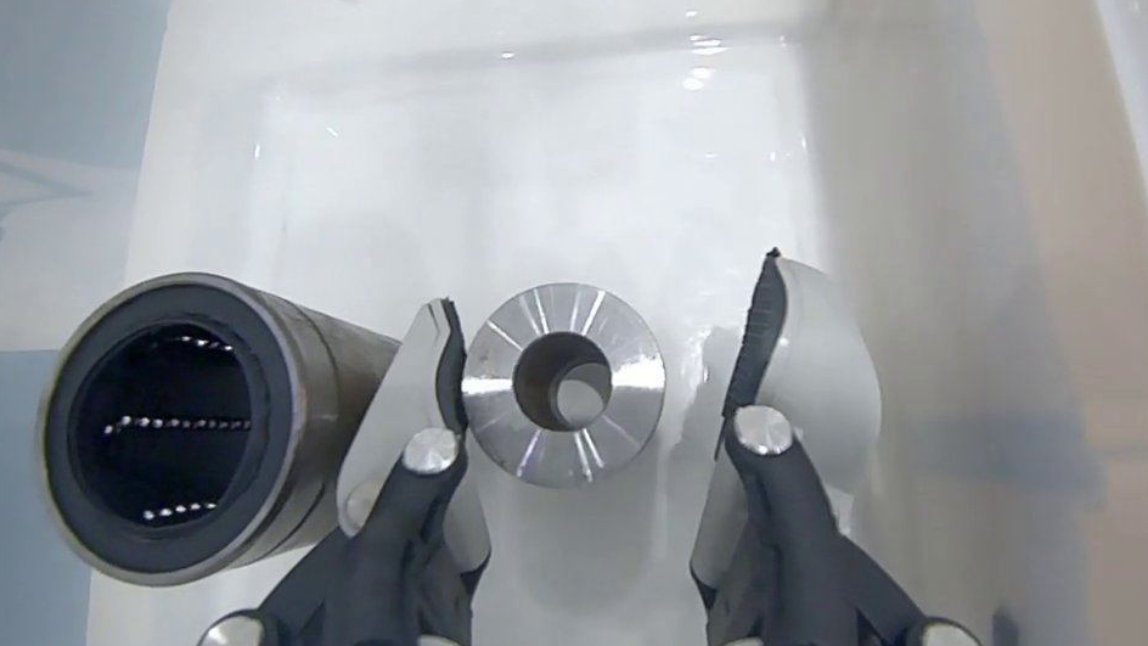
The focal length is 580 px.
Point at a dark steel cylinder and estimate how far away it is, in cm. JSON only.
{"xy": [201, 413], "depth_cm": 11.4}
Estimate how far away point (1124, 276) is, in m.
0.065
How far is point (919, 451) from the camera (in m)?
0.122
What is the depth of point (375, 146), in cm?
18.0
